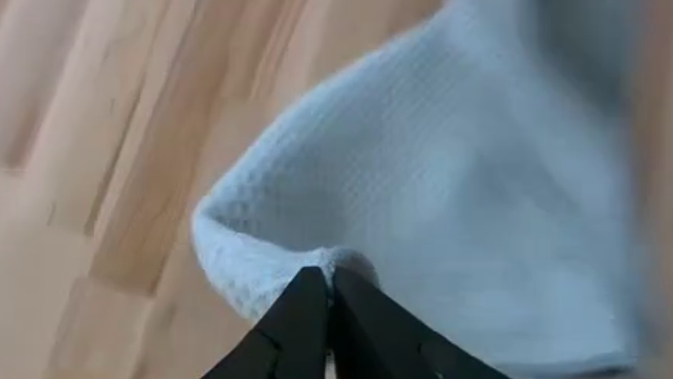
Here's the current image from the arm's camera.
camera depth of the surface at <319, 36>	30.7 cm
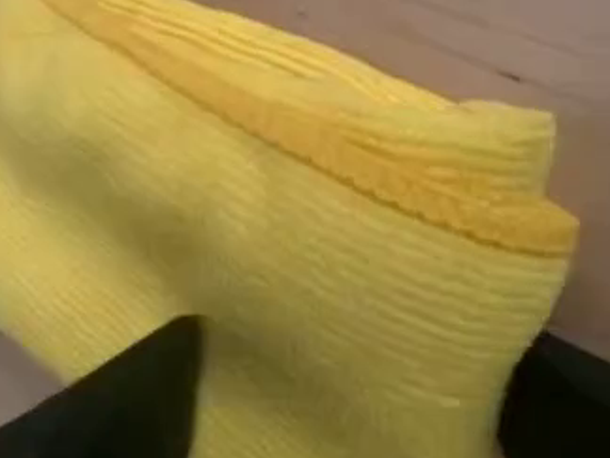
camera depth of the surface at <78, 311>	13.0 cm
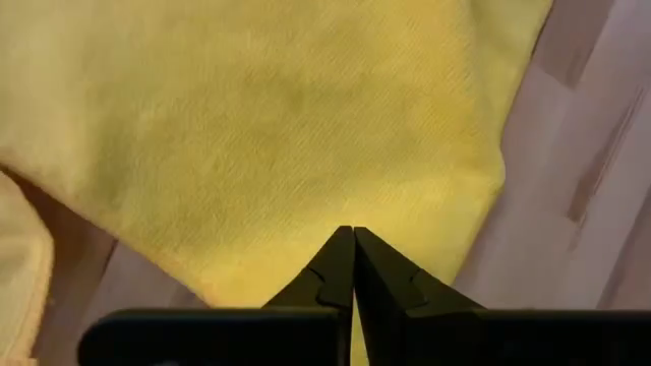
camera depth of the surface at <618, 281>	20.7 cm
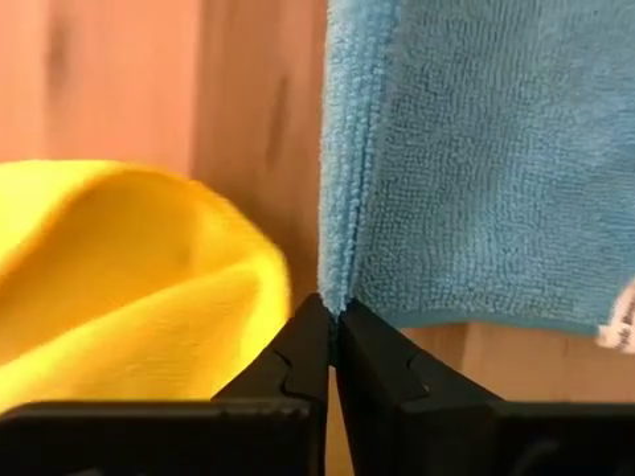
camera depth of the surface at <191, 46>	11.7 cm
